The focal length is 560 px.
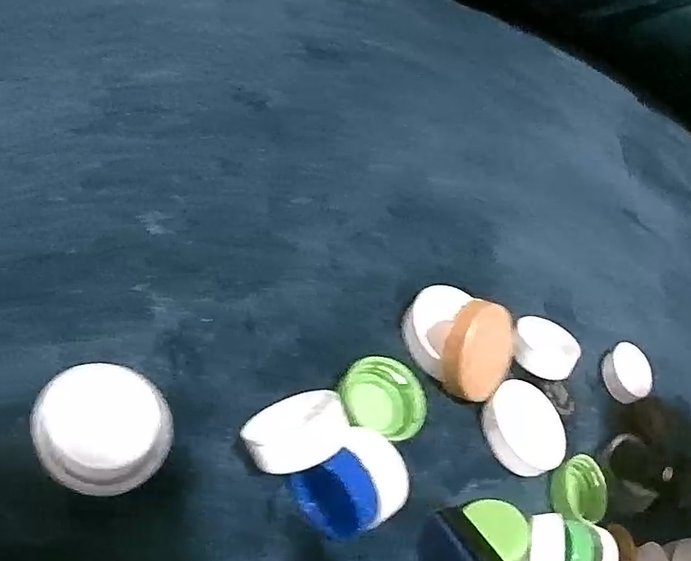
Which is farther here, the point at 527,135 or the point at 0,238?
the point at 527,135

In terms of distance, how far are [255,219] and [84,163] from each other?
76 mm

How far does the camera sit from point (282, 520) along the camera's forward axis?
165 millimetres

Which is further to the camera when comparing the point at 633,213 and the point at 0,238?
the point at 633,213

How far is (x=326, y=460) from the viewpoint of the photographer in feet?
0.52

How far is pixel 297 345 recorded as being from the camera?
20.4 centimetres

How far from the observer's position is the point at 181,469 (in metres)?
0.16

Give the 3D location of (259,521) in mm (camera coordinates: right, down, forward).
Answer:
(-25, 75, 162)

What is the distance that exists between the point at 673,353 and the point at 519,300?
0.14 meters

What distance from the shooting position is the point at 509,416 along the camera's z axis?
0.697ft

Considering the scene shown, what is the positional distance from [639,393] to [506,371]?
0.314 feet

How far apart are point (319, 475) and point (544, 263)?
0.19 m

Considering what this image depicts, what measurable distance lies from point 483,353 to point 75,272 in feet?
0.52

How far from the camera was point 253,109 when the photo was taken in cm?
26.4

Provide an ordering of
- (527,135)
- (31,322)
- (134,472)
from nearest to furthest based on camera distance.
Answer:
(134,472), (31,322), (527,135)

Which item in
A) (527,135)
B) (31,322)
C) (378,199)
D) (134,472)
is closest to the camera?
(134,472)

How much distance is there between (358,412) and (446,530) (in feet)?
0.27

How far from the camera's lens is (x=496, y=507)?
0.599ft

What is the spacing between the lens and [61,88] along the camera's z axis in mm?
229

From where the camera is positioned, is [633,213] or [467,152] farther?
[633,213]

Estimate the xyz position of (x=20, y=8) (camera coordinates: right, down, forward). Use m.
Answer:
(-0.169, -0.163, 0.249)

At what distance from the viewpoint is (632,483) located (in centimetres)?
24.3

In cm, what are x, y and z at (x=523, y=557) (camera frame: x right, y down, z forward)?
(6.9, 9.3, 17.4)
